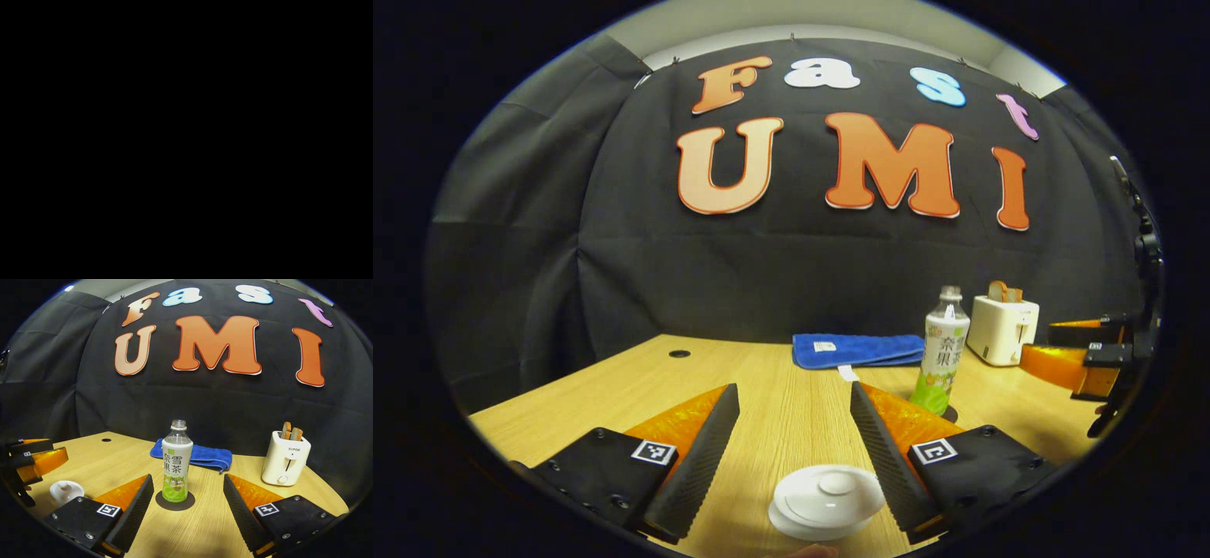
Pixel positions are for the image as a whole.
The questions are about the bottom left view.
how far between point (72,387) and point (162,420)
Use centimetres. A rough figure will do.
73 centimetres or so.
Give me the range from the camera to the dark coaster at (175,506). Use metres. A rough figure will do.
I'd say 0.25 metres.
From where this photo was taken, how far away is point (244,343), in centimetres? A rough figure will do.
Roughly 42 centimetres from the viewpoint.
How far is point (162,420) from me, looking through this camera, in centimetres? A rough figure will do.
About 62 centimetres.
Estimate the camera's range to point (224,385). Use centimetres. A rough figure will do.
Maybe 49 centimetres.
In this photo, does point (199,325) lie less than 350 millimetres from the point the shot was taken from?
No
